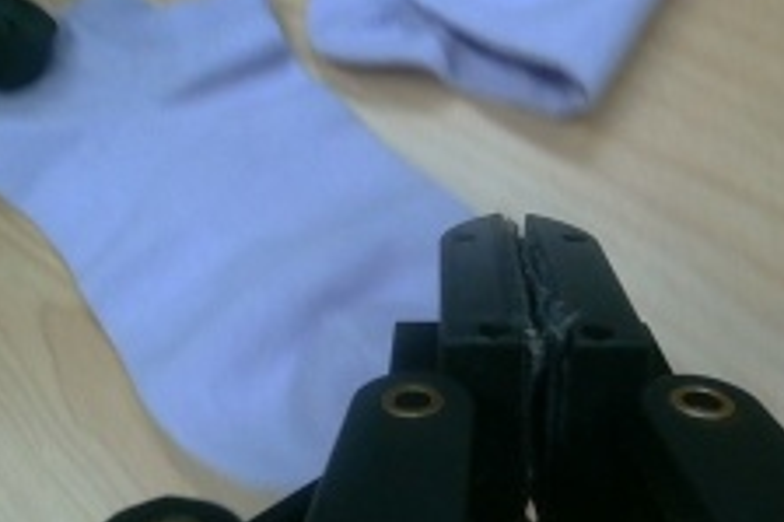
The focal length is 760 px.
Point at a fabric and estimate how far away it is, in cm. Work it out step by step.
Position in the image: (239, 222)
Endpoints: (102, 324), (342, 104)
Span in pixels = √((342 − 102)² + (324 − 104)²) = 326 px
True span ≈ 8.1 cm
Distance = focal length × true span / span in pixels = 760 × 8.1 / 326 = 18.9 cm
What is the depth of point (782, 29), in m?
0.206
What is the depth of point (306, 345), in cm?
16.6
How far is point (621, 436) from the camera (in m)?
0.074
